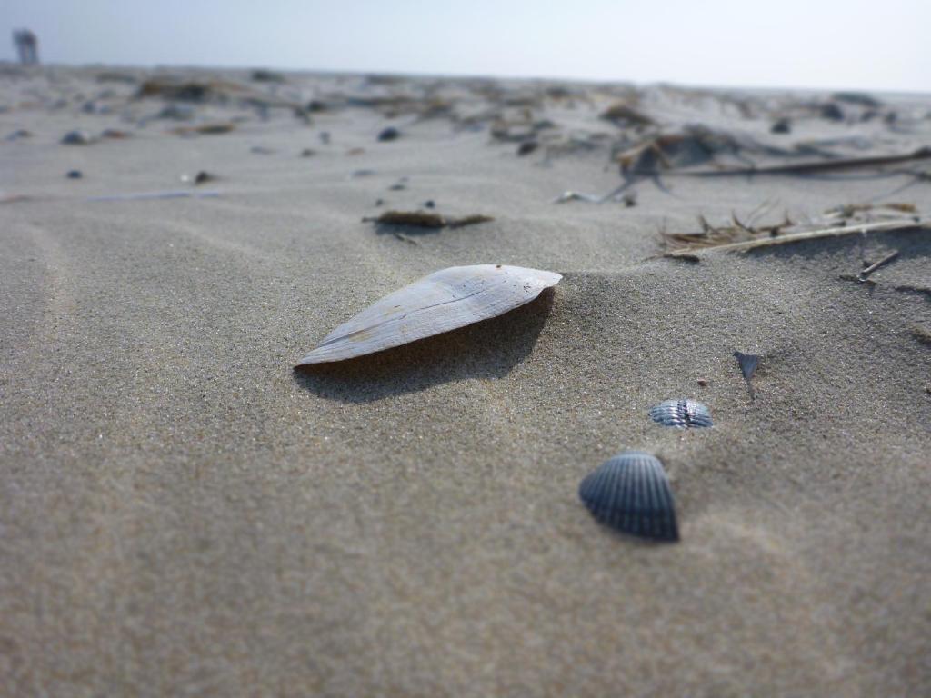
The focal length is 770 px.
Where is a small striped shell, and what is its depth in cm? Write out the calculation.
Position in the image: (632, 496)
Edge pixels: (595, 470), (677, 529)
Apparent span = sqrt((677 - 595)^2 + (529 - 470)^2) = 101 px
Physical span: about 2.8 cm
Distance = focal length * physical span / apparent span = 770 * 2.8 / 101 = 21.3 cm
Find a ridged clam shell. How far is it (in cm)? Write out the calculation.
Position in the image: (434, 309)
Edge pixels: (298, 363), (553, 272)
Apparent span = sqrt((553 - 298)^2 + (363 - 272)^2) = 271 px
Physical span: about 9.6 cm
Distance = focal length * physical span / apparent span = 770 * 9.6 / 271 = 27.3 cm
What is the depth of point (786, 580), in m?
0.191
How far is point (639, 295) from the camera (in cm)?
30.3
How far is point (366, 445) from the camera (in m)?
0.232
